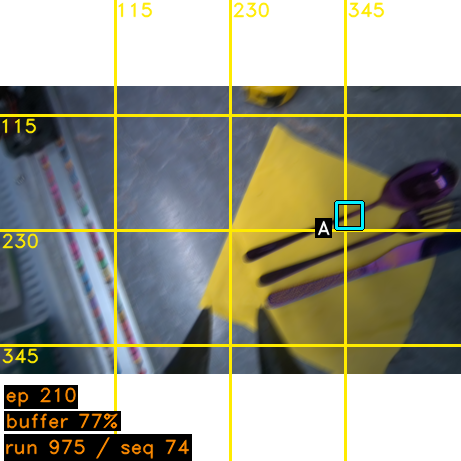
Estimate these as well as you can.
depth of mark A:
0.173 metres
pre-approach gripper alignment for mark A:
right: 0.126 metres, up: 0.017 metres
